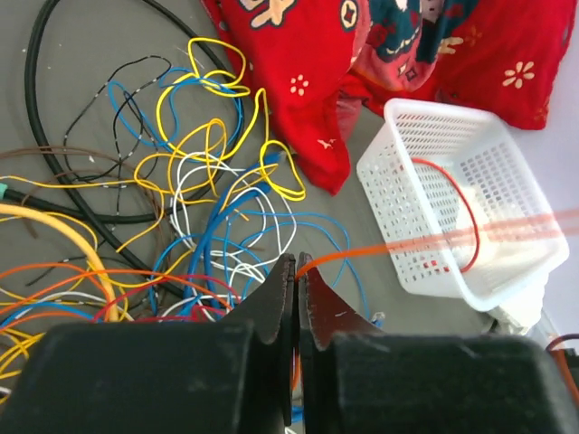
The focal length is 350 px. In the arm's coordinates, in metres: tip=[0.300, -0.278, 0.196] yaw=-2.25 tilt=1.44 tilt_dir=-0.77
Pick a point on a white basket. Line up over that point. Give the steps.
White basket: pixel (414, 202)
Going straight down, the gripper lands at: (167, 336)
Offset right in the image ~ 0.221 m
Offset up in the image ~ 0.161 m
Image right, in the arm's axes = (cos(yaw), sin(yaw)) = (cos(-2.25), sin(-2.25)) = (-0.628, -0.778)
Image up, in the arm's axes = (-sin(yaw), cos(yaw)) = (0.778, -0.628)
Move = offset right * image right + offset up * image up = 0.221 * (-0.628, -0.778) + 0.161 * (0.778, -0.628) = (-0.014, -0.273) m
Goal = tip + move = (0.300, -0.278) + (-0.014, -0.273) = (0.286, -0.551) m
Length of the move = sqrt((-0.014)**2 + (-0.273)**2) = 0.273 m
Lined up to begin with (within 0.02 m)? 0.273 >= 0.02, so no
